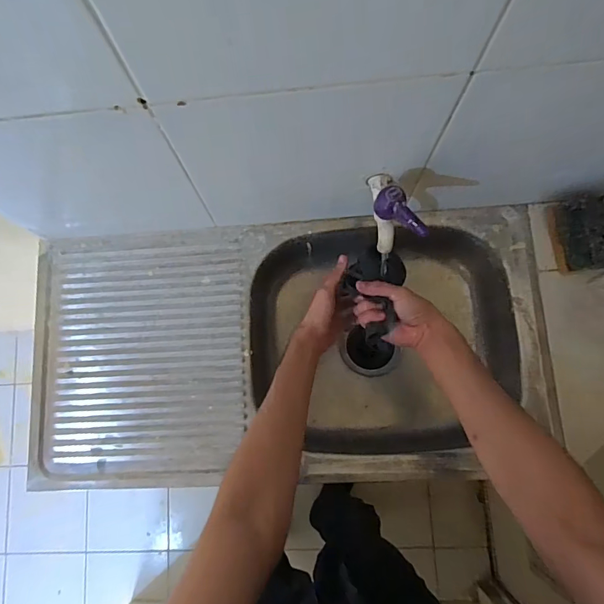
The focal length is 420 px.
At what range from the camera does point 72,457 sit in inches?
24.80

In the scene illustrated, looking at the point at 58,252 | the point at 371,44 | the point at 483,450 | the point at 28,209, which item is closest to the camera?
the point at 483,450

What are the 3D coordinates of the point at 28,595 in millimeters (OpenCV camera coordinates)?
(-976, 1047, 1383)

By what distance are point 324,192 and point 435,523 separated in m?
1.225

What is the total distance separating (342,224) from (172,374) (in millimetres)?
372

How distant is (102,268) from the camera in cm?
68.5

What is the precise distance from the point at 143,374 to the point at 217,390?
0.405 feet

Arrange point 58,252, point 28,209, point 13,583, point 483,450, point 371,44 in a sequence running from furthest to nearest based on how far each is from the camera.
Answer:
point 13,583 > point 58,252 > point 28,209 > point 371,44 > point 483,450

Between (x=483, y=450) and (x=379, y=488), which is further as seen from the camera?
(x=379, y=488)

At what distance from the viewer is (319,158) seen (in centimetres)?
66.1

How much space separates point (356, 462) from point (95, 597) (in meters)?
1.399

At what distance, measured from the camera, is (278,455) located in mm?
454

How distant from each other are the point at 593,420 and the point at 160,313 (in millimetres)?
677

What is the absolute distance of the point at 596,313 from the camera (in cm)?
62.5

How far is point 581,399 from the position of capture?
63.4 centimetres

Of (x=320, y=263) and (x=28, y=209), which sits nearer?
(x=28, y=209)

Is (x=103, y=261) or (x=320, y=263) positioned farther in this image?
(x=320, y=263)

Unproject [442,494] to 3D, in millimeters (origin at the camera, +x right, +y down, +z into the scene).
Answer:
(470, 647, 1400)

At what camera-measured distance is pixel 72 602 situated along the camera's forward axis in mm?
1379

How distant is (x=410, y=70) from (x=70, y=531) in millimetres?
1724

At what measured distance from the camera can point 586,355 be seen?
2.075 feet

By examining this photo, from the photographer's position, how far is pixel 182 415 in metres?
0.634

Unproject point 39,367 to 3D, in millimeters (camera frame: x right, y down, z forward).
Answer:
(-425, 106, 644)
